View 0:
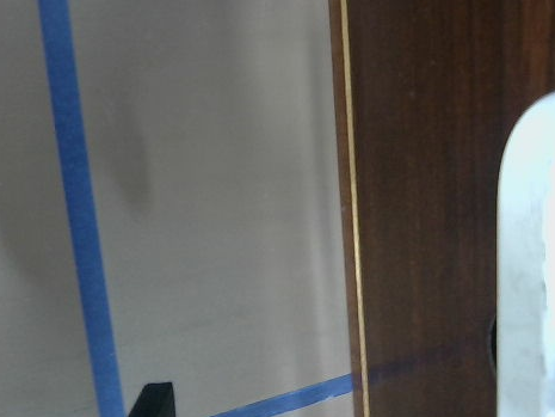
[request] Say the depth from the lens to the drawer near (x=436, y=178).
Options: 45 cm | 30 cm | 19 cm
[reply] 19 cm
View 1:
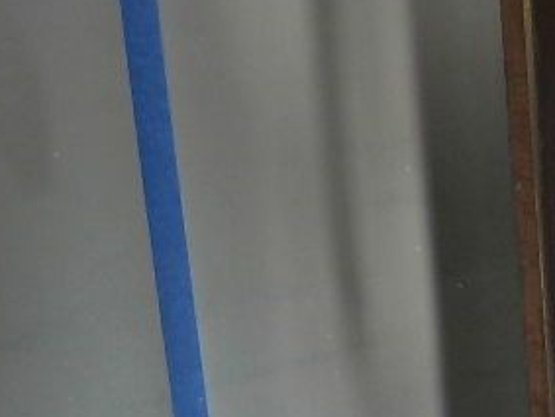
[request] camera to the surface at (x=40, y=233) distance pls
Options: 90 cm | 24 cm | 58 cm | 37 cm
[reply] 24 cm
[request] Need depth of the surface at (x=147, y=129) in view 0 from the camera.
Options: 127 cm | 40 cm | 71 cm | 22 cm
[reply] 22 cm
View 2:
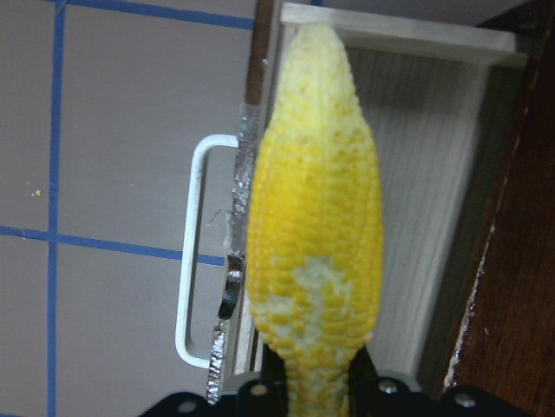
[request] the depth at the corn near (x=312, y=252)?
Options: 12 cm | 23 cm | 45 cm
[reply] 12 cm
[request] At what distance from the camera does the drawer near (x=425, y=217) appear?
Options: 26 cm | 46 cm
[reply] 26 cm
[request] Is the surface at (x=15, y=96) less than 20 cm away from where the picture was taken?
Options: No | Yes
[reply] No
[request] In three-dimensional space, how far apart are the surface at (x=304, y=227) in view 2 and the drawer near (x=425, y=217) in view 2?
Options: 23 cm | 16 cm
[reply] 16 cm
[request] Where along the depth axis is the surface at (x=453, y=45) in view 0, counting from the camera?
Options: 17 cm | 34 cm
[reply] 17 cm
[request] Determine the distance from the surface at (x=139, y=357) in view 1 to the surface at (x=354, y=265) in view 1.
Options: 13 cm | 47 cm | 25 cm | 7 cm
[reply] 7 cm
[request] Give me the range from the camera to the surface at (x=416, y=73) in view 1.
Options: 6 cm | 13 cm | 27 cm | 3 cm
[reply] 27 cm
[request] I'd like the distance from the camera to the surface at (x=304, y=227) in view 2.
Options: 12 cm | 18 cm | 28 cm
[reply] 12 cm
